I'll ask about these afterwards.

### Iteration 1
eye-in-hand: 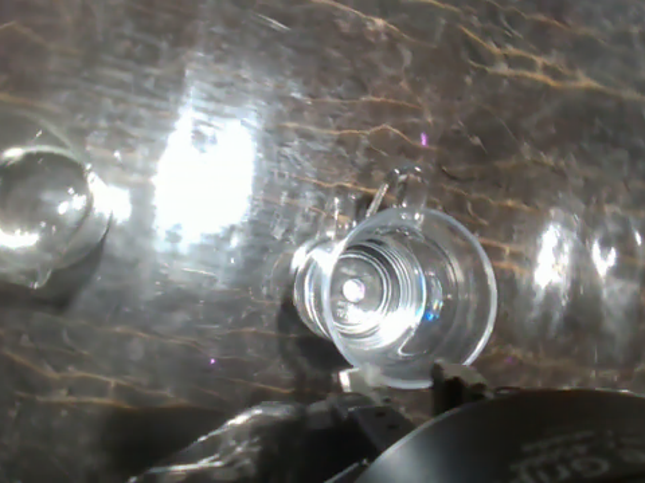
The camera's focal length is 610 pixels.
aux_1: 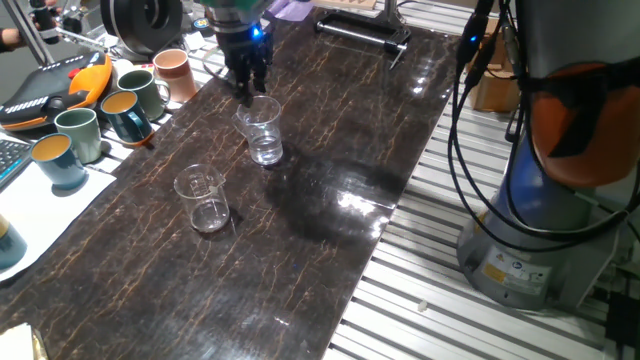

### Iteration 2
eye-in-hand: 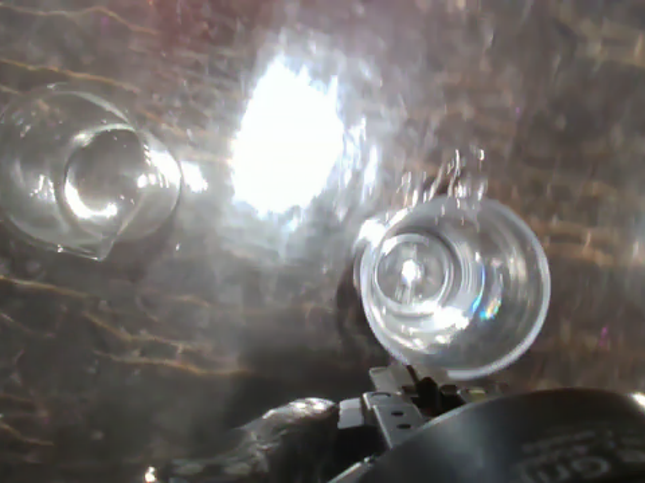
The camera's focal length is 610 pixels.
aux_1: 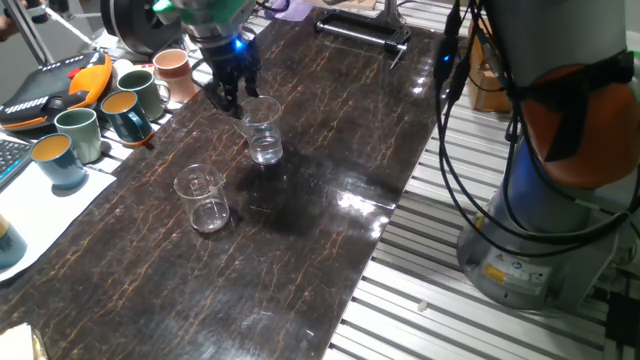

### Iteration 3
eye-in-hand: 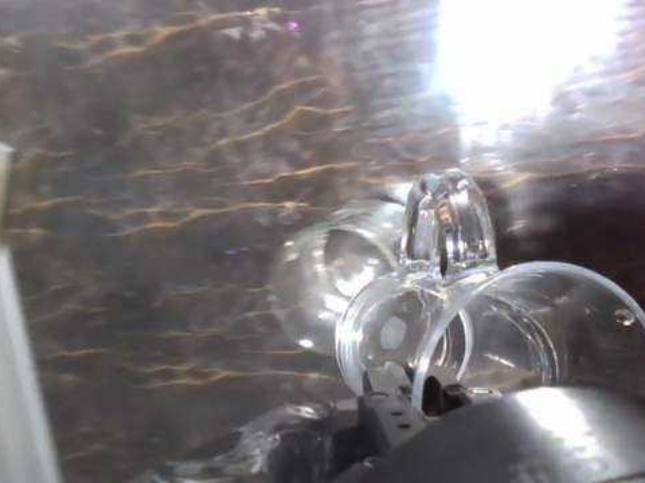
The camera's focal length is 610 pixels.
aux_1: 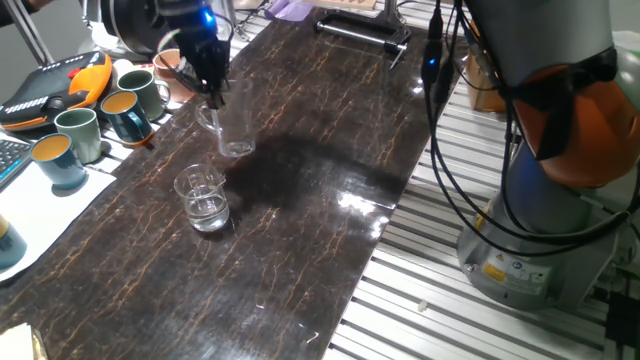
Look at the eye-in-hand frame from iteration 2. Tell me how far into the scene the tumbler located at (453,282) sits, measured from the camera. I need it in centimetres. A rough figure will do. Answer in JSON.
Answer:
{"estimate_cm": 40}
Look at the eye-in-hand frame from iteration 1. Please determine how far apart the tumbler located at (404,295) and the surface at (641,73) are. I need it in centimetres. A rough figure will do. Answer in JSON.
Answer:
{"estimate_cm": 28}
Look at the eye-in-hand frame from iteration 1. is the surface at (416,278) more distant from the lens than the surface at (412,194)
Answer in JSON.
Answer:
{"estimate": false}
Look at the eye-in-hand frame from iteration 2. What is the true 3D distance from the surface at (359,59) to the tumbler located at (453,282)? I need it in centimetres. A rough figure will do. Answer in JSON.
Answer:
{"estimate_cm": 17}
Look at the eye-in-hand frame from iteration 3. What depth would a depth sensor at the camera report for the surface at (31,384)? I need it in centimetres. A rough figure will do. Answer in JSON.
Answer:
{"estimate_cm": 61}
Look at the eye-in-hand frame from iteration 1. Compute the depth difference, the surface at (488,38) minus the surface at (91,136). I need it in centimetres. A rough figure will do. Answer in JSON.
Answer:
{"estimate_cm": 7}
